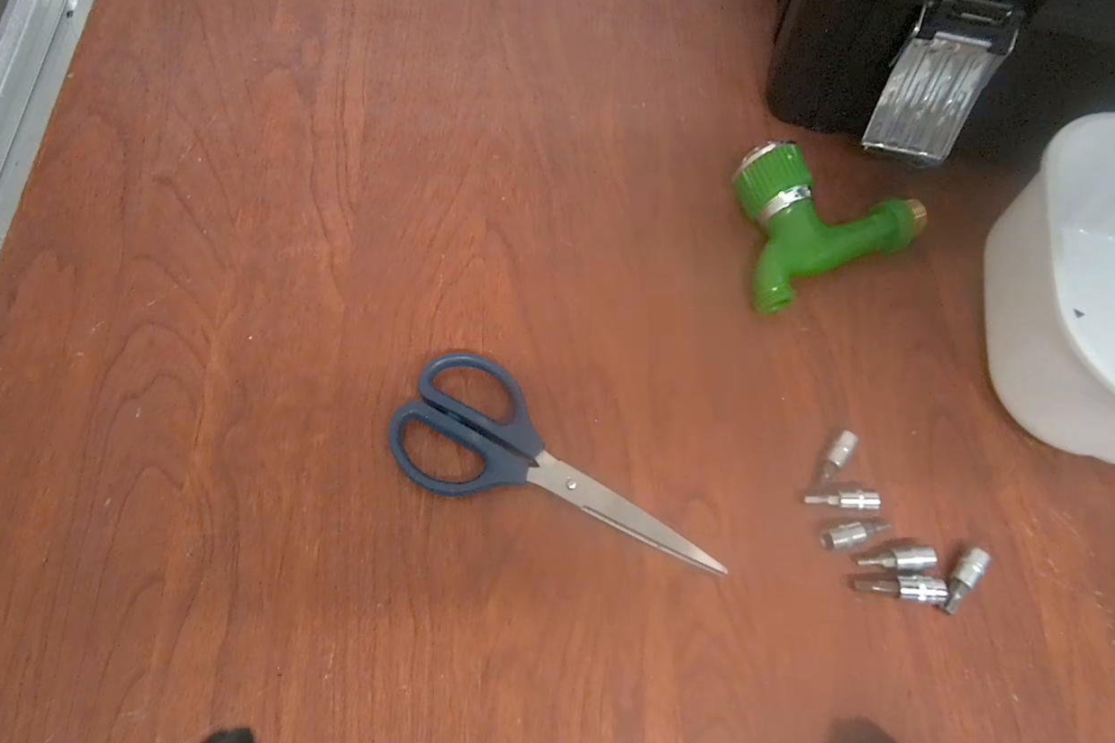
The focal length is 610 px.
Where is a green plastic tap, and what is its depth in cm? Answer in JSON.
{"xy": [809, 229], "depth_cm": 32.2}
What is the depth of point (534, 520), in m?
0.283
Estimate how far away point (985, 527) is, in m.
0.292
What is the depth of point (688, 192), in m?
0.358
